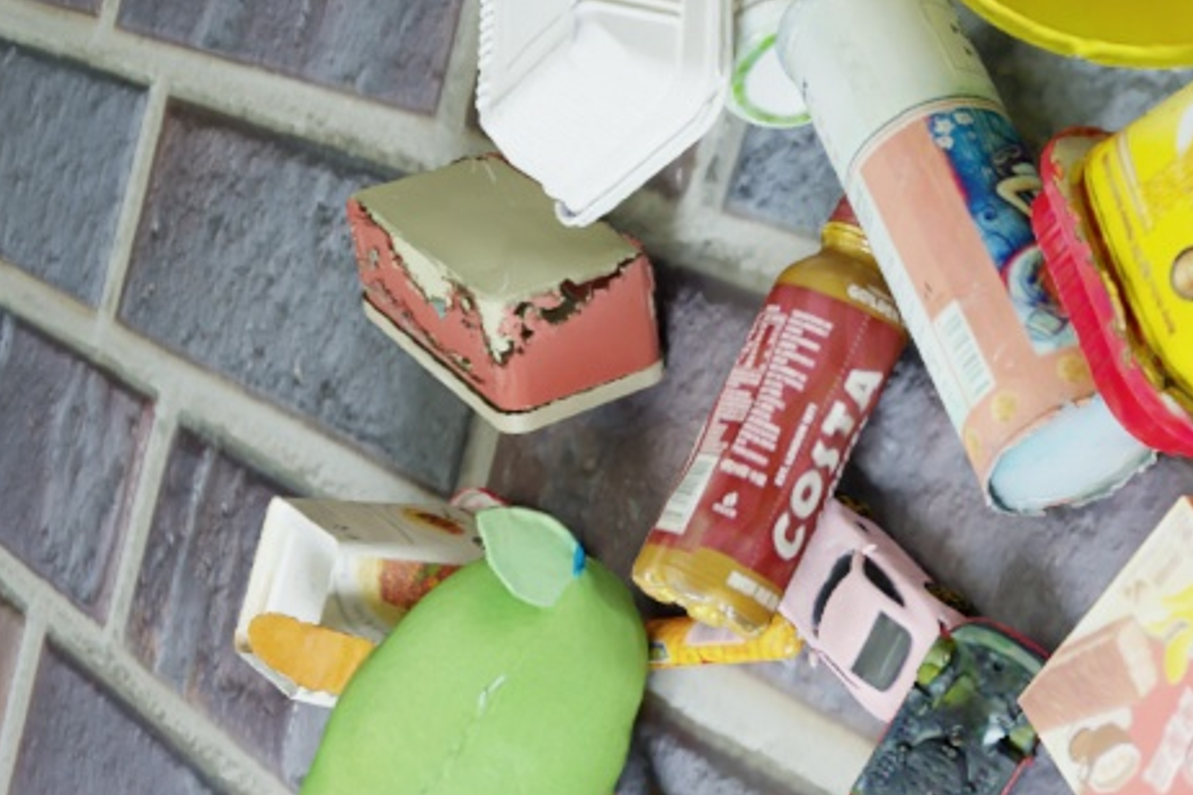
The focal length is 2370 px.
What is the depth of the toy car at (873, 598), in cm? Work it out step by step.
Edges: (826, 503), (958, 627)
Physical size ≈ 7.0 cm
Size in pixels = √((958 - 826)² + (627 - 503)²) = 181 px
Depth = focal length × physical size / size in pixels = 2370 × 7.0 / 181 = 91.7 cm
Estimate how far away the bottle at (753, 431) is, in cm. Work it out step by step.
Edges: (843, 204), (677, 664)
Physical size ≈ 19.0 cm
Size in pixels = √((843 - 677)² + (664 - 204)²) = 489 px
Depth = focal length × physical size / size in pixels = 2370 × 19.0 / 489 = 92.1 cm
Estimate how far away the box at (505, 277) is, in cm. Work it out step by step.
Edges: (361, 293), (655, 293)
Physical size ≈ 13.3 cm
Size in pixels = 655 - 361 = 294 px
Depth = focal length × physical size / size in pixels = 2370 × 13.3 / 294 = 107.2 cm
